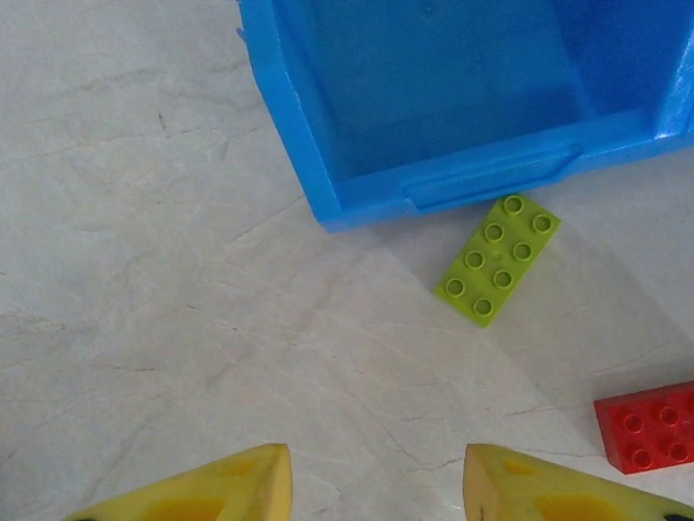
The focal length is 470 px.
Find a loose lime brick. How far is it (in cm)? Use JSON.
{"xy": [497, 259], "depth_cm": 22.6}
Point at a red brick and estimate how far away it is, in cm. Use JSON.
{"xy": [681, 422], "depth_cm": 21.3}
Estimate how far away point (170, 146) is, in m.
0.267
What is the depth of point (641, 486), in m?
0.231
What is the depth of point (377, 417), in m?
0.246
